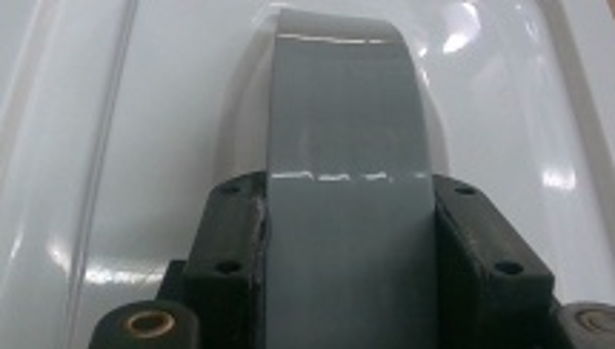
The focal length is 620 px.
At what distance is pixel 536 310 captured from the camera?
2.99 inches

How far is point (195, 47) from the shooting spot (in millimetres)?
189

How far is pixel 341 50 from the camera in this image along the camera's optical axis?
12.7 cm

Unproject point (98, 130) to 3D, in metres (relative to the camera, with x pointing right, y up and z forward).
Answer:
(-0.057, 0.012, 0.170)

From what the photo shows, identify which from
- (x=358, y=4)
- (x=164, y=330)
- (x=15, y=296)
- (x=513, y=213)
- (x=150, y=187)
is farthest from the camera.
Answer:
(x=358, y=4)

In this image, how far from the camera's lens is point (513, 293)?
7.6 centimetres

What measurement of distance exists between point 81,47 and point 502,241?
0.468 ft

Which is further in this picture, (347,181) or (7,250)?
(7,250)

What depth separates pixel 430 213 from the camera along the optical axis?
9.5 cm

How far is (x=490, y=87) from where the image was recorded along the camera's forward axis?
207mm

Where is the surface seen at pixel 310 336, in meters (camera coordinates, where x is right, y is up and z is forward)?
(0.000, -0.023, 0.087)

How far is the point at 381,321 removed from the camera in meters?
0.09

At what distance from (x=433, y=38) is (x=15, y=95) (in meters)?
0.13

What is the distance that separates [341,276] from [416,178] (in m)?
0.02

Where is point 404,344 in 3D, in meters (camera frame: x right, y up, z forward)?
(0.014, -0.024, 0.088)

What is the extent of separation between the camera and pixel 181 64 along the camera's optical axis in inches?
7.26

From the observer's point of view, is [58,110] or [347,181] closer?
[347,181]

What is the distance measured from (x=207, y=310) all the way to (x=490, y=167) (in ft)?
0.45

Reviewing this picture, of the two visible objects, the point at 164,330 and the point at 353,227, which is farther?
the point at 353,227

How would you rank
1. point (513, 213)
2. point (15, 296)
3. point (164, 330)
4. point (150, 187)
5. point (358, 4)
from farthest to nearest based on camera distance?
point (358, 4)
point (513, 213)
point (150, 187)
point (15, 296)
point (164, 330)

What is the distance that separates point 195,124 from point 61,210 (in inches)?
1.73

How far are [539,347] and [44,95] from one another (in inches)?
5.74

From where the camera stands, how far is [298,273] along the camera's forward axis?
90mm
